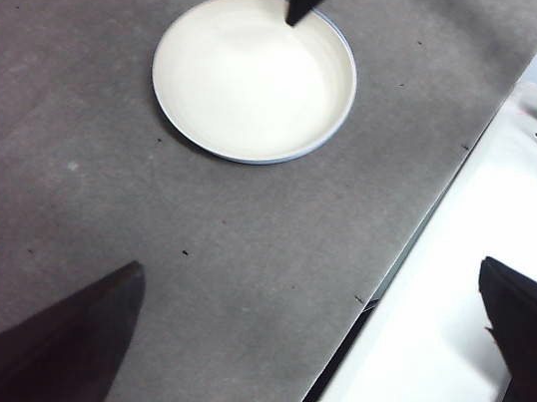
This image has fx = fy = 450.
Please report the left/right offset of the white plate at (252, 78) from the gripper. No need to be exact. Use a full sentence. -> The TCP must translate sideways to align with the white plate at (252, 78), by 7 centimeters to the left.
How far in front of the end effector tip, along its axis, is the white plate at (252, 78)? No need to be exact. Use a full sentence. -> The along-axis distance from the fingertips to the white plate at (252, 78) works out to 40 centimeters.
